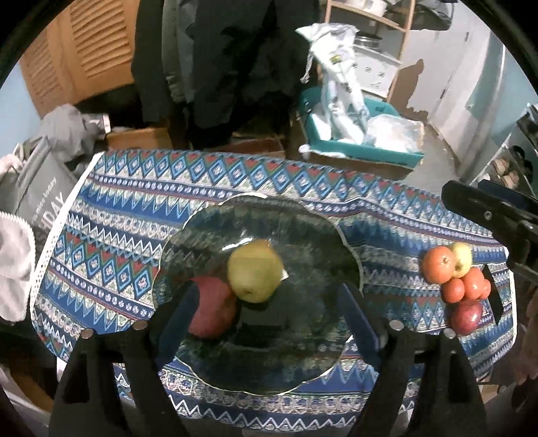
> For a two-finger grasp, how wide is the yellow-green pear?
Probably around 6.7 cm.
> Which is closer to where the photo was taken from, the yellow-green pear or the blue patterned tablecloth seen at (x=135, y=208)?
The yellow-green pear is the nearer one.
> How distant is the red apple seen at (x=212, y=311) from the yellow-green pear seen at (x=255, y=271)?
Straight line: 6.2 cm.
